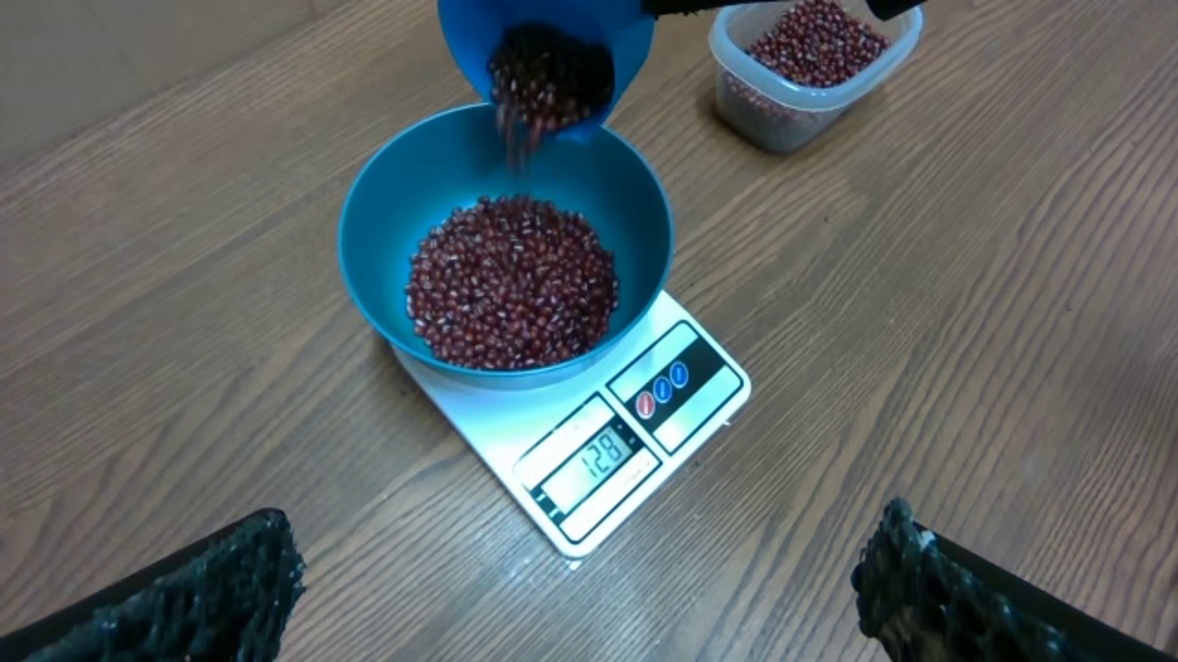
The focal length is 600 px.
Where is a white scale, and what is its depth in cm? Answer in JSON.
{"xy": [582, 440], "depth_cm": 33.8}
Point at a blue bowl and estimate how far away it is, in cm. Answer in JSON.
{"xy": [438, 166], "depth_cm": 34.7}
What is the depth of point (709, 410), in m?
0.35
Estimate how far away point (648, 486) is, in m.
0.33
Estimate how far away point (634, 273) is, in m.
0.35
